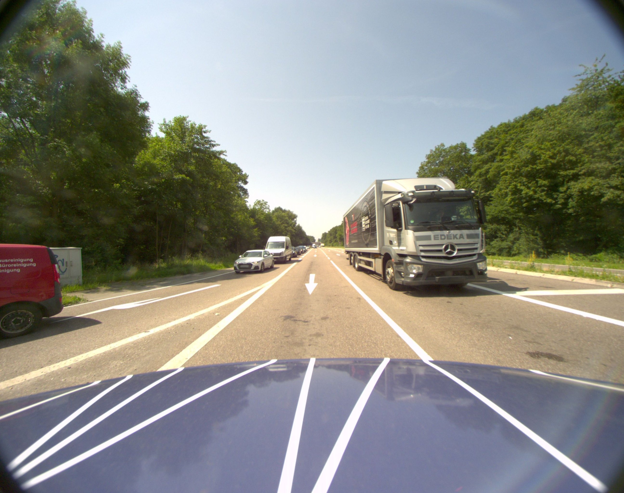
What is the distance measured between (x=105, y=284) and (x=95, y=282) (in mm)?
494

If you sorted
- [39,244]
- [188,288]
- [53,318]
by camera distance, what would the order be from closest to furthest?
[53,318] < [188,288] < [39,244]

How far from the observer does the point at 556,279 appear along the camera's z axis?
8.01 meters

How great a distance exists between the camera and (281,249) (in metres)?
20.0

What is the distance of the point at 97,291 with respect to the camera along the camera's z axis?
8964 millimetres

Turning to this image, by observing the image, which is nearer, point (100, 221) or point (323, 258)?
point (100, 221)

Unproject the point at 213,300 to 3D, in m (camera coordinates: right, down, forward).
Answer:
(-3.27, 1.69, 7.18)

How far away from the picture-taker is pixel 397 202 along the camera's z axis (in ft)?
22.1

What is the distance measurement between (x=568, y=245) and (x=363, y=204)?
1063 inches

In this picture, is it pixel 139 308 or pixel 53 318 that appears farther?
pixel 139 308

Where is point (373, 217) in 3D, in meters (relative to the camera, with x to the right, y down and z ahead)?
(2.30, -1.22, 8.35)

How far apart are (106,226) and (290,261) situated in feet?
48.6

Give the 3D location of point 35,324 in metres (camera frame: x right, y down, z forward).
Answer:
(-5.43, 1.47, 4.29)

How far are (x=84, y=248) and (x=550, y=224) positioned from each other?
38461 mm

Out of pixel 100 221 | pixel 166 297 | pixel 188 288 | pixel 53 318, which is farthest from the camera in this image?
pixel 100 221

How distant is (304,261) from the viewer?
74.7 feet

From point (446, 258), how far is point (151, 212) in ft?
70.1

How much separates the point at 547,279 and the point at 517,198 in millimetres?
20754

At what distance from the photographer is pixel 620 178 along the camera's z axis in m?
16.0

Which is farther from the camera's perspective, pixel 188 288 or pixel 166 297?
pixel 188 288

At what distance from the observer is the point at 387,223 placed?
6741 millimetres

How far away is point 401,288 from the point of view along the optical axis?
7.85 m

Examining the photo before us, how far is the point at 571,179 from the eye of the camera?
20926mm
